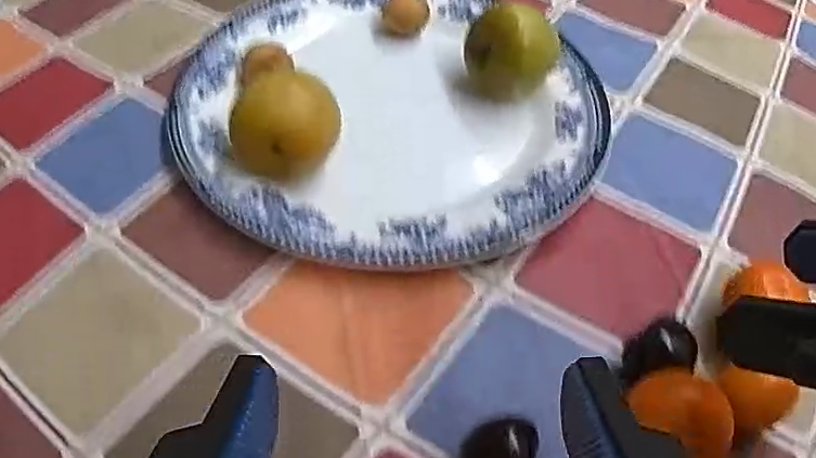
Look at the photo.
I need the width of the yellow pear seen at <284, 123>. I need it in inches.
1.9in.

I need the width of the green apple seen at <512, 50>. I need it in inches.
2.0in.

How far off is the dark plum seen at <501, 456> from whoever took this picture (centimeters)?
20.0cm.

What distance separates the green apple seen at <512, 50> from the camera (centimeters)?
32.0cm.

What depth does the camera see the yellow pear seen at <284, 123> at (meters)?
0.269m.

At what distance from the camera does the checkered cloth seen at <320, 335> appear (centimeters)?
24.9cm.

